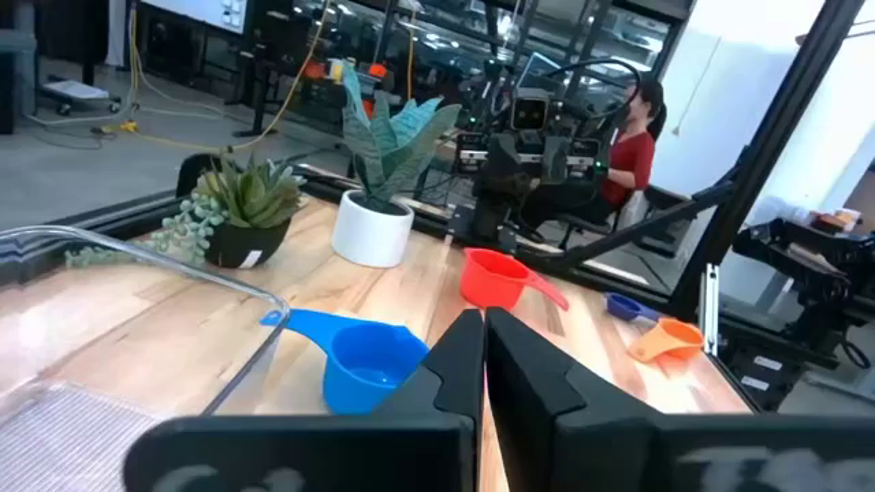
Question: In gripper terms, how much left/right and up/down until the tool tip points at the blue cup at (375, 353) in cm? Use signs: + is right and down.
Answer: -6.5, 14.7

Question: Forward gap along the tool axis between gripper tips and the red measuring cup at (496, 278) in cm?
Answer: 40.2

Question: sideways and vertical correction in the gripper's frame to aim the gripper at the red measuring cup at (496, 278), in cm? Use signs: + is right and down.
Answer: 5.6, 16.1

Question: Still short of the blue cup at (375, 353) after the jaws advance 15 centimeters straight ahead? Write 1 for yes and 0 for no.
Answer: 1

